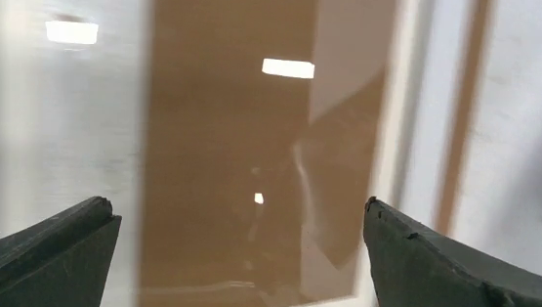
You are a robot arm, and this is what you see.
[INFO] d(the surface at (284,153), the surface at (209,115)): 0.06 m.
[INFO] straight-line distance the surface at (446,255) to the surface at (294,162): 0.22 m.
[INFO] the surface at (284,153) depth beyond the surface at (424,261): 0.21 m.
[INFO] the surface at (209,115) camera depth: 0.27 m.
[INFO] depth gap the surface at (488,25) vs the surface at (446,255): 0.30 m.
